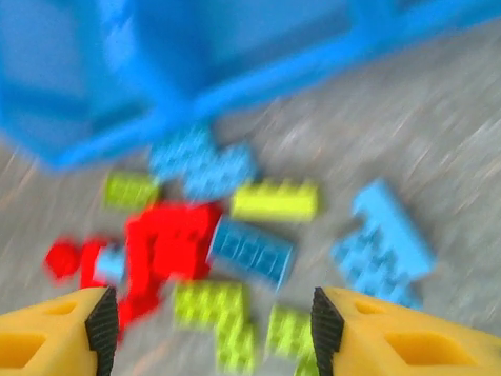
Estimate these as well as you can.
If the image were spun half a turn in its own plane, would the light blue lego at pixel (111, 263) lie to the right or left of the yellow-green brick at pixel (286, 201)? right
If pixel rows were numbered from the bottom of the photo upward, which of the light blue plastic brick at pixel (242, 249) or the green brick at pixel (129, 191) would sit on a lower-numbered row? the light blue plastic brick
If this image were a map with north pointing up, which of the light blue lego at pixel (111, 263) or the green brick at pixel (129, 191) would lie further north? the green brick
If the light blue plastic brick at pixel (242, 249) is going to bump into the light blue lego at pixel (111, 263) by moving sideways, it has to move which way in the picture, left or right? left
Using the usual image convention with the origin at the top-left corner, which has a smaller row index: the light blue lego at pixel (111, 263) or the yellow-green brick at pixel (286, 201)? the yellow-green brick
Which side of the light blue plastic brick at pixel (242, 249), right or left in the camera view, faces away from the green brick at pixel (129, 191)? right
